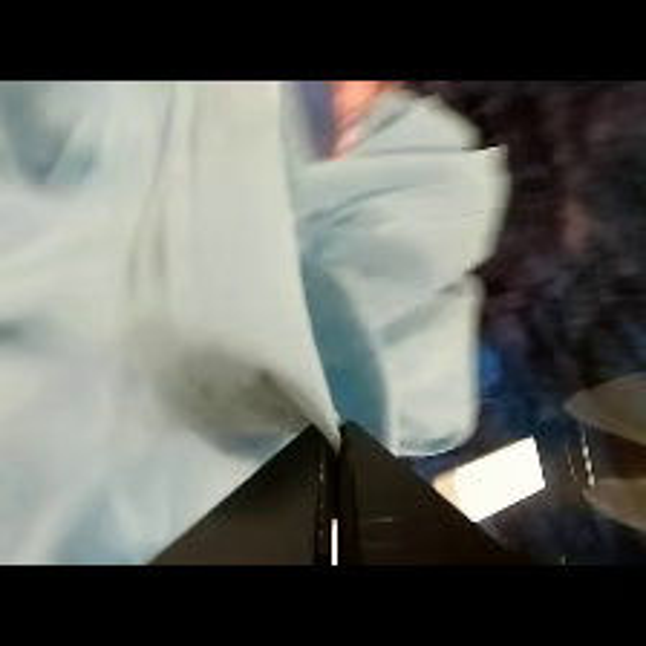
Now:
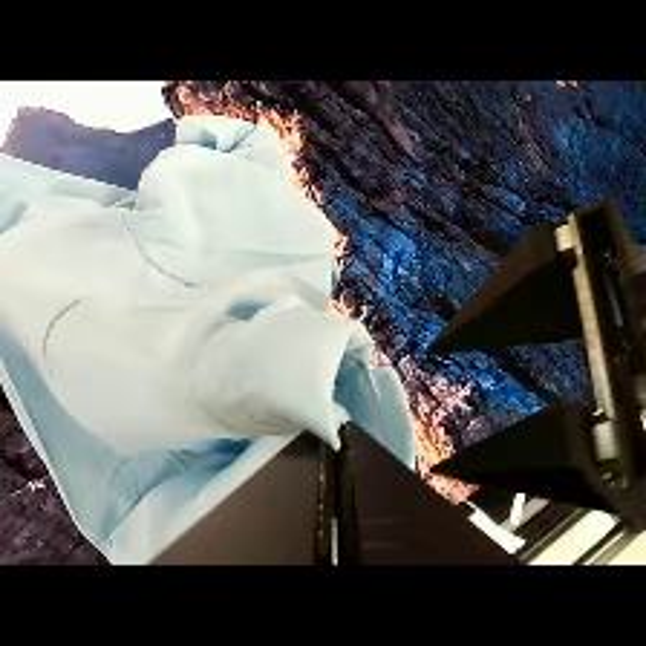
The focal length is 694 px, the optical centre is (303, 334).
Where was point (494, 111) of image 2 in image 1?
out of view
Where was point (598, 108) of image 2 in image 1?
out of view
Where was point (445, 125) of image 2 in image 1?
out of view
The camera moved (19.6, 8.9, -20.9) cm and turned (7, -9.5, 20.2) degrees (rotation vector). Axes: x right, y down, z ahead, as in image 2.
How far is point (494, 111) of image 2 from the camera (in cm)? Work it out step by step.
Same point in image 1: out of view, so can't triangulate
Estimated depth ≈ 71.5 cm
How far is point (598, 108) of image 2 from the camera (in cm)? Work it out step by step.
Same point in image 1: out of view, so can't triangulate
Estimated depth ≈ 74.1 cm
